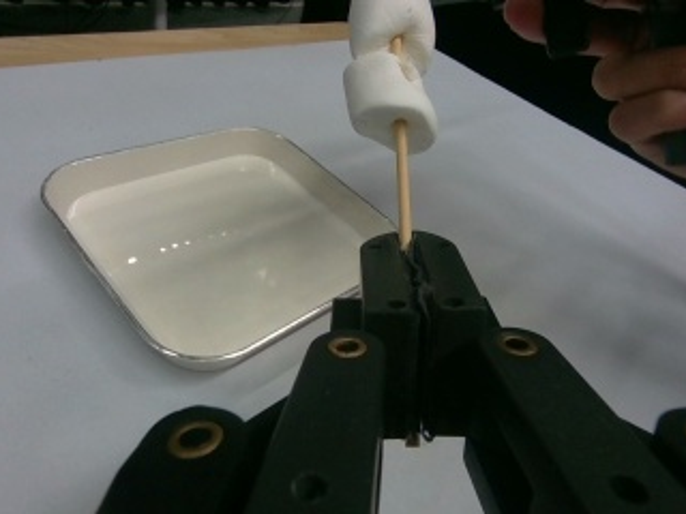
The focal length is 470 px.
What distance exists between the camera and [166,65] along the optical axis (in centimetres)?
39.8

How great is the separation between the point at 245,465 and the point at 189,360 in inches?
5.48

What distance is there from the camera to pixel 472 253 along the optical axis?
0.306 metres

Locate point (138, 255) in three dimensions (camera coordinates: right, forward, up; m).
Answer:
(-0.103, 0.239, 0.001)

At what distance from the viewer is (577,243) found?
13.58 inches

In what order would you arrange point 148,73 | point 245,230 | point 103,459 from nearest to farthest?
1. point 103,459
2. point 245,230
3. point 148,73

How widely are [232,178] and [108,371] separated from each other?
14.8 cm

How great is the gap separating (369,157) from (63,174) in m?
0.208

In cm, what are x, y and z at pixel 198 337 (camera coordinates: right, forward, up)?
(-6.5, 21.2, -3.6)

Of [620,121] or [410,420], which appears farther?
[620,121]

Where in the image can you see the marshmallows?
(391, 86)

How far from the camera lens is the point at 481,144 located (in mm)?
430

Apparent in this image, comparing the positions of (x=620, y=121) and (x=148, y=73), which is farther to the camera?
(x=148, y=73)

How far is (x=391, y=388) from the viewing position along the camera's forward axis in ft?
0.258

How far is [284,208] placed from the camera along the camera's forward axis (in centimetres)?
29.1

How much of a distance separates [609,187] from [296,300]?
0.347 meters

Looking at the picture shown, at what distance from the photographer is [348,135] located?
0.382 m

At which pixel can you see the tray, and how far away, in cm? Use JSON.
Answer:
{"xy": [108, 170], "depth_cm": 26.5}

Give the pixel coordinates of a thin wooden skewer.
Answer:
(401, 187)

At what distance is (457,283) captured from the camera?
8.4 cm
